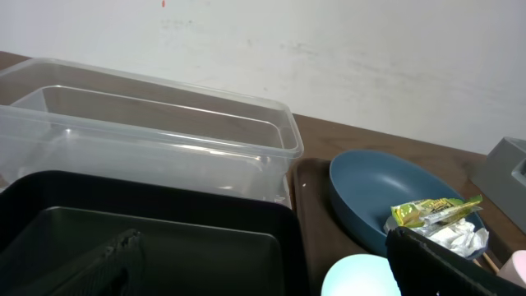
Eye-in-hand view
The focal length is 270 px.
What's the distance from the claw tips to the dark blue dish seen at column 376, row 181? Give it in meters.
Answer:
0.379 m
What's the distance from the claw tips to the pink cup seen at column 512, row 271? Give it in meters.
Answer:
0.264 m
What's the distance from the claw tips to the black tray seen at column 223, row 246? Give it in meters.
Answer:
0.201 m
